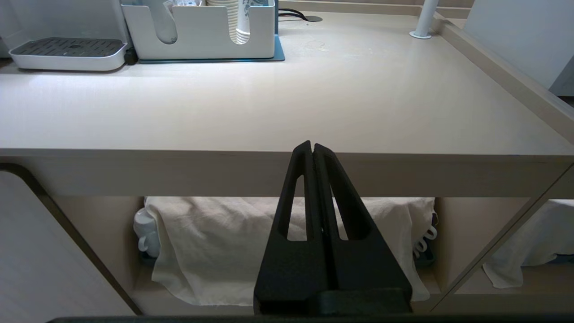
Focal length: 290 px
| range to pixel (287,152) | 40.0 centimeters |
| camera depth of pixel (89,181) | 43.6 centimeters |
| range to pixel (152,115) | 45.1 centimeters |
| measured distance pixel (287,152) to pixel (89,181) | 30.1 centimeters |
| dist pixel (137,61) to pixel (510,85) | 73.5 centimeters |
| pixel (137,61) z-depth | 58.9 centimeters |
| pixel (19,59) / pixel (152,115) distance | 31.3 centimeters |
